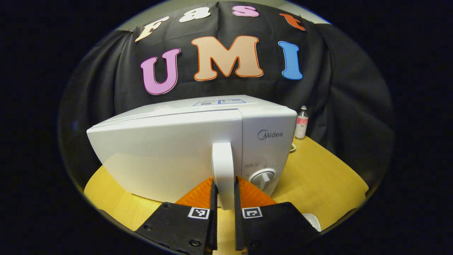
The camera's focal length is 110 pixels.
> For my lab report, what is the width of the upright white door handle? (Unit: inches)
0.8in
> The white microwave — depth? (Unit: inches)
4.7in
> Which is at a greater distance from the camera, the upright white door handle or the bottle?
the bottle
